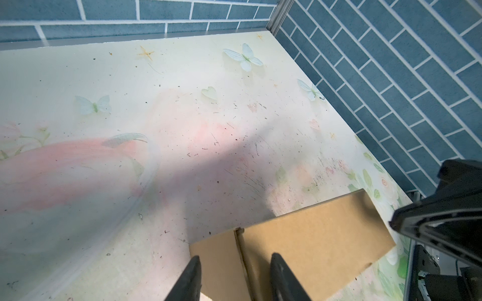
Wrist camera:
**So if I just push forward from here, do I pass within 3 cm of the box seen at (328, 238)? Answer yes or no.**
No

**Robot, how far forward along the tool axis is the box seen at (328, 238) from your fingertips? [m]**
0.025 m

